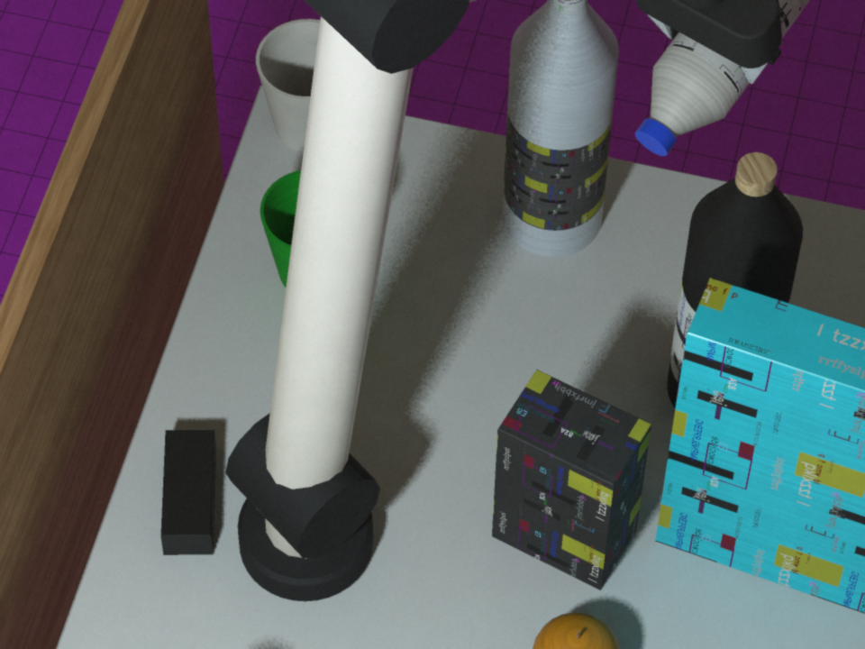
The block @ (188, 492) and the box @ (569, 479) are 0.33 m apart.
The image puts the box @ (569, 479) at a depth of 2.18 m.
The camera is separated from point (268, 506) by 2.21 m.
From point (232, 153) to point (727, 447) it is 1.47 m.
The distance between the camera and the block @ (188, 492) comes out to 2.31 m.
